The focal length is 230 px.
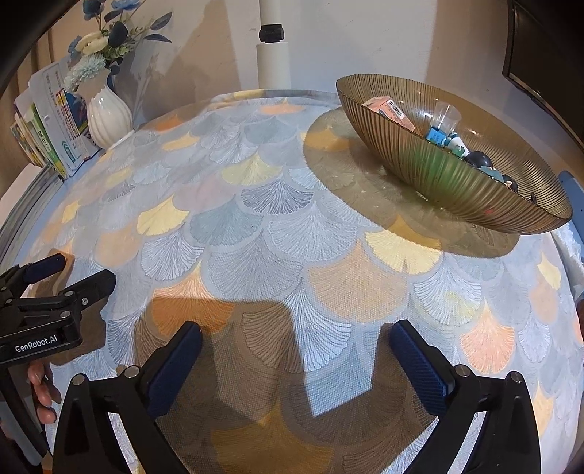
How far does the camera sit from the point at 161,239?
0.490 ft

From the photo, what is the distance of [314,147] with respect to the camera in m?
0.209

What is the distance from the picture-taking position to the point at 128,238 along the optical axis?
0.152 meters

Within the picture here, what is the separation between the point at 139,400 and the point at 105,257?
0.153 metres

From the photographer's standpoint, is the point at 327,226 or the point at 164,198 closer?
the point at 327,226

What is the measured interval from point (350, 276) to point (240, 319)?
6.6 cm

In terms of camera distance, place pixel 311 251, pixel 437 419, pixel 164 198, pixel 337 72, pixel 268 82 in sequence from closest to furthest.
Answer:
1. pixel 437 419
2. pixel 311 251
3. pixel 164 198
4. pixel 268 82
5. pixel 337 72

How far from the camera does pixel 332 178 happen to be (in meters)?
0.180

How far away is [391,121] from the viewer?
0.332 feet

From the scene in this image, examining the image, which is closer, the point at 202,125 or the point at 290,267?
the point at 290,267

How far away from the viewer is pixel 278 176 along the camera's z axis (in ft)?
0.598

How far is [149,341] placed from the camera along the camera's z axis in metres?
0.106

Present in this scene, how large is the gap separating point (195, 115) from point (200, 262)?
27.9 cm

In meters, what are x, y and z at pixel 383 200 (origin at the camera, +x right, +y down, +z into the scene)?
(0.069, -0.043, 0.163)

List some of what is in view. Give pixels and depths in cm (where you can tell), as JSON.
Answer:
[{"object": "blue toy", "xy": [437, 136], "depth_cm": 20.7}, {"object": "dark screen", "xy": [547, 47]}, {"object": "pink carton", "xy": [390, 111], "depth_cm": 15.2}, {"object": "amber ribbed glass bowl", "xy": [430, 175]}, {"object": "clear cup", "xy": [446, 116]}, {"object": "dark ball", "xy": [477, 159]}]

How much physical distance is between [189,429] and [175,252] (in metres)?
0.114

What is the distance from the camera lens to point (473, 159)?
162mm

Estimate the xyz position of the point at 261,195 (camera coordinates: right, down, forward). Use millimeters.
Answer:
(-26, -48, 170)
